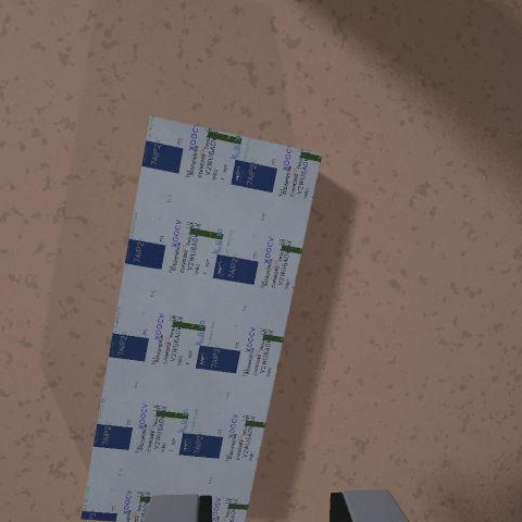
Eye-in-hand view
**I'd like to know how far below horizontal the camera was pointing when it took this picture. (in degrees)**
75 deg

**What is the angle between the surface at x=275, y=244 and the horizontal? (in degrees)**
0 deg

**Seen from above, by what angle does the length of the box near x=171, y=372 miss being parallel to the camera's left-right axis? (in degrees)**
78 deg

